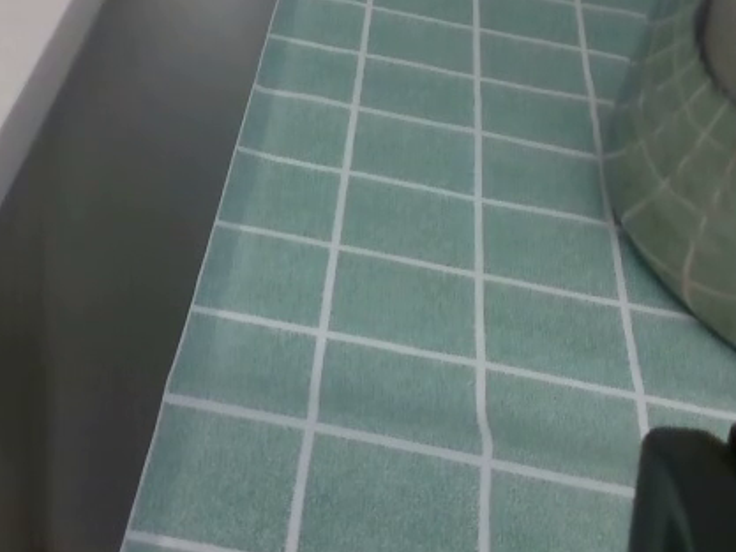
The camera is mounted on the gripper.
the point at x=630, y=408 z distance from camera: 318 mm
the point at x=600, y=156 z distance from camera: 411 mm
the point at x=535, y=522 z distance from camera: 281 mm
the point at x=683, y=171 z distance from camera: 339 mm
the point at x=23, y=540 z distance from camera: 942 mm
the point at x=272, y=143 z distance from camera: 376 mm
